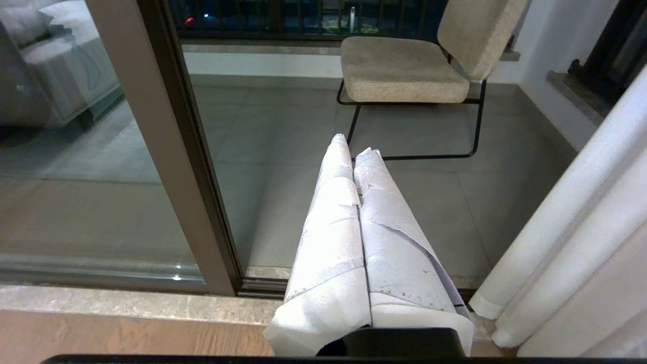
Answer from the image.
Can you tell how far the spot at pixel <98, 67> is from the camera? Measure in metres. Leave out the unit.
1.66
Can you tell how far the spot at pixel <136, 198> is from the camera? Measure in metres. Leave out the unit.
1.38
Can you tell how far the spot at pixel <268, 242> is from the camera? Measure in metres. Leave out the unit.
1.26
